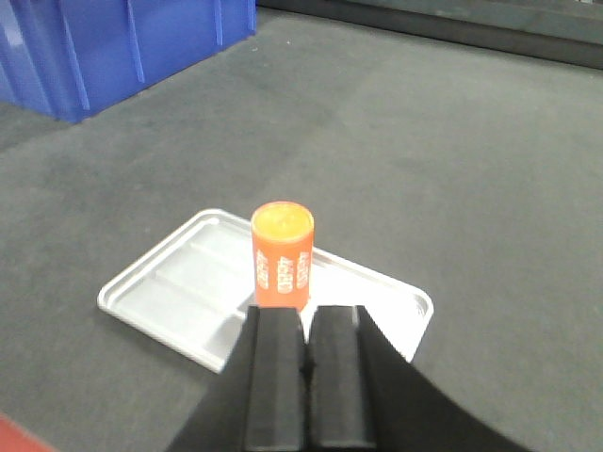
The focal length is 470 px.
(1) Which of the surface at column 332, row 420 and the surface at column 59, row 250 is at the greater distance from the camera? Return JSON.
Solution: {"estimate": "surface at column 59, row 250"}
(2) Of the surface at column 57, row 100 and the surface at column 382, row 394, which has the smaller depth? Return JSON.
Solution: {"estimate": "surface at column 382, row 394"}
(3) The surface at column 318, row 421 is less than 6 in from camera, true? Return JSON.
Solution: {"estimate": true}
